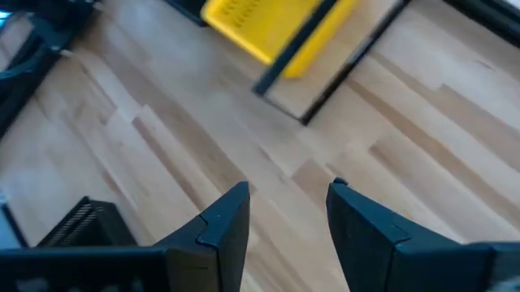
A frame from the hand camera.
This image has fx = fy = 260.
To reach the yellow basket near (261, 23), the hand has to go left.
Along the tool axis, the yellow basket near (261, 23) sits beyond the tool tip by 264 millimetres.
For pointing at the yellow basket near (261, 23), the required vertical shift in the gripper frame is up.
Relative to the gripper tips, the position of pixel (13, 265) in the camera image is lower.
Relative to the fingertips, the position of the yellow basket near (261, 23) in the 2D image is higher.
